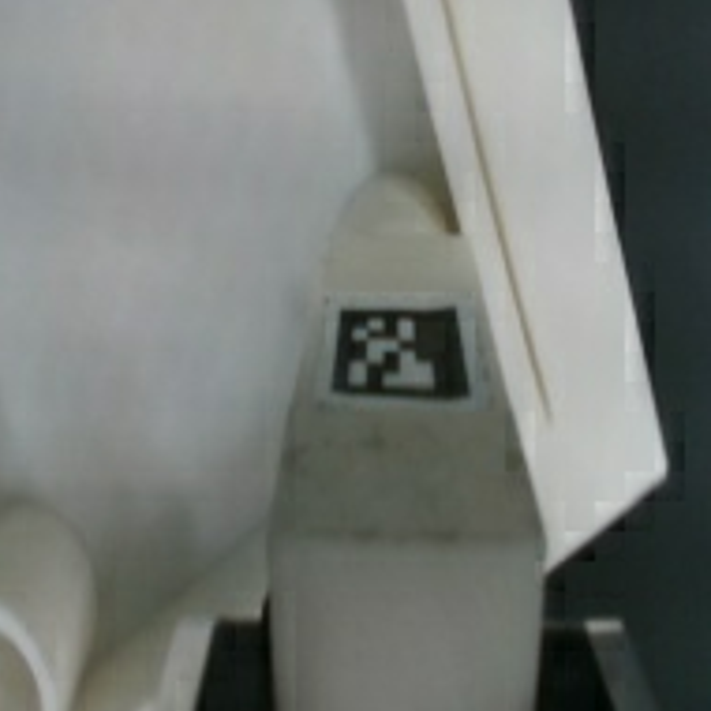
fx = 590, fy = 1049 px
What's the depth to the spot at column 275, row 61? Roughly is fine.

That's 14 centimetres.

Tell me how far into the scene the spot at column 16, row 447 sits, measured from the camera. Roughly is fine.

The depth is 16 centimetres.

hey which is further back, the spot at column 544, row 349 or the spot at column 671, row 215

That's the spot at column 671, row 215.

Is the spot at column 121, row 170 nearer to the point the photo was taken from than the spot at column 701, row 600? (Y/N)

Y

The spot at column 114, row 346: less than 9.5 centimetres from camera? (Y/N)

N

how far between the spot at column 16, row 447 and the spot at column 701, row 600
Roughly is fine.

20 centimetres

